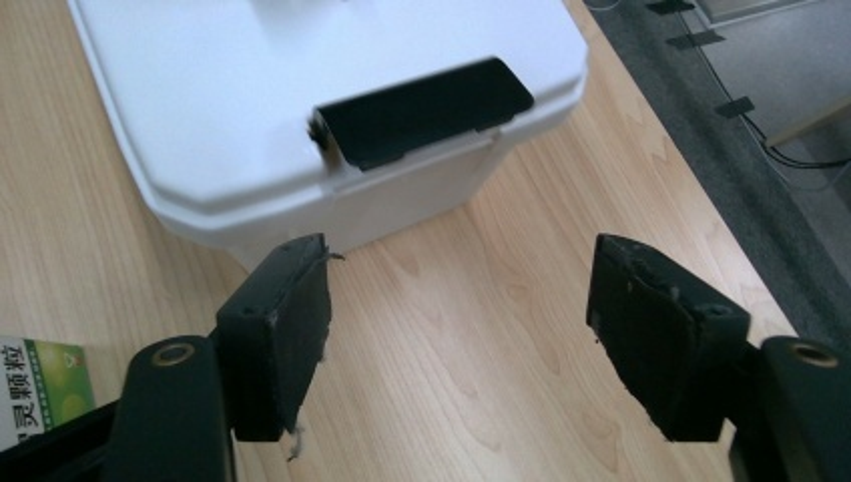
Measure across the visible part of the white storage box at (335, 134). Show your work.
Physical size ≈ 15.4 cm
Opposite edges: (115, 134), (534, 134)
Size in the image = 534 - 115 = 419 px
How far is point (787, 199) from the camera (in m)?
1.185
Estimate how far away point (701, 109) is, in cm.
122.6
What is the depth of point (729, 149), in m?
1.200
